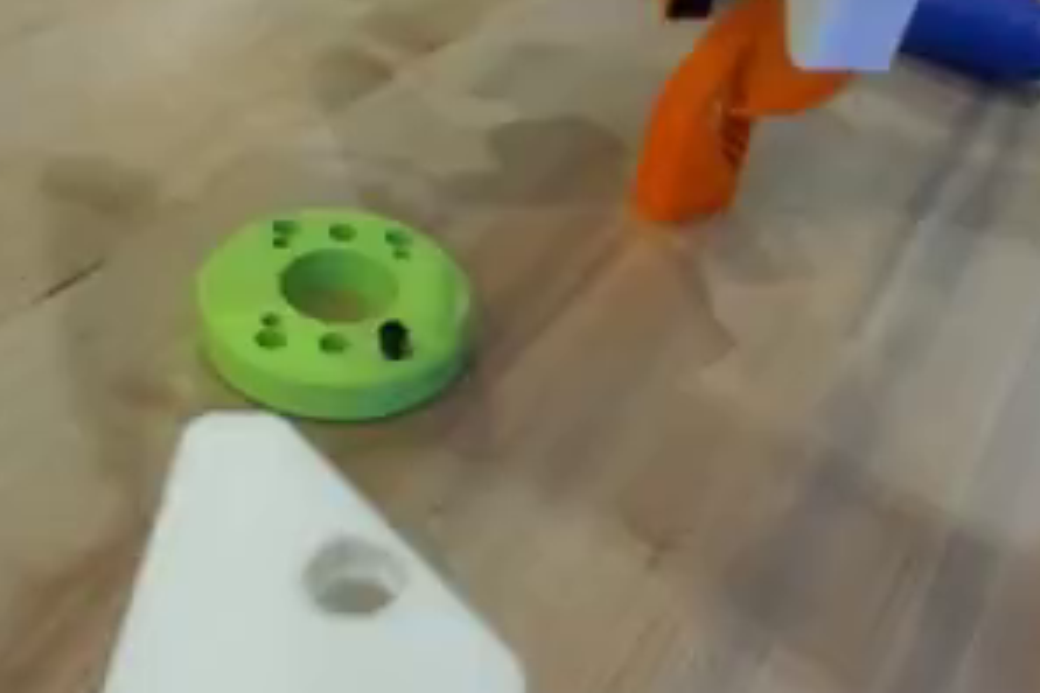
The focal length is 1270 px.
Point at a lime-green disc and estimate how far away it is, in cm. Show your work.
Position in the image: (334, 295)
Edge pixels: (201, 315), (470, 315)
Size in the image = 470 - 201 = 269 px
Physical size ≈ 8.4 cm
Distance = focal length * physical size / size in the image = 1270 * 8.4 / 269 = 39.7 cm
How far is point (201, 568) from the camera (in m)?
0.11
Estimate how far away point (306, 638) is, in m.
0.10
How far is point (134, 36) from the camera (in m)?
0.55
